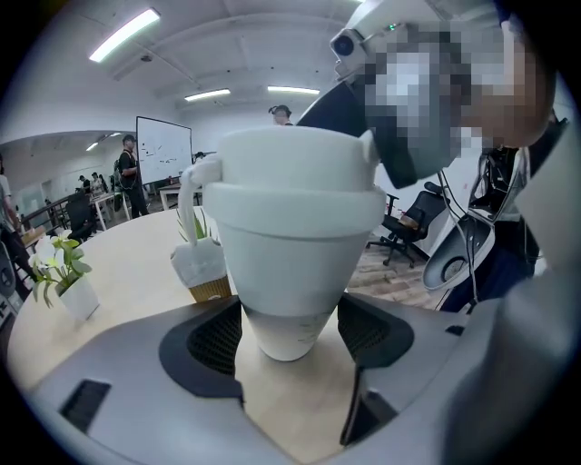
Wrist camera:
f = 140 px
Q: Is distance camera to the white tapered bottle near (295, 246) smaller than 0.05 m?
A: yes
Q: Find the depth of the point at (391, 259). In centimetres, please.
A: ~155.9 cm
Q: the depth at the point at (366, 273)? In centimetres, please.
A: ~134.8 cm
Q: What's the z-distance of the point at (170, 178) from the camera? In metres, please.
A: ~1.644 m
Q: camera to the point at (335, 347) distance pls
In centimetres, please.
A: ~13.2 cm
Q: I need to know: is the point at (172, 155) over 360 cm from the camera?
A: no
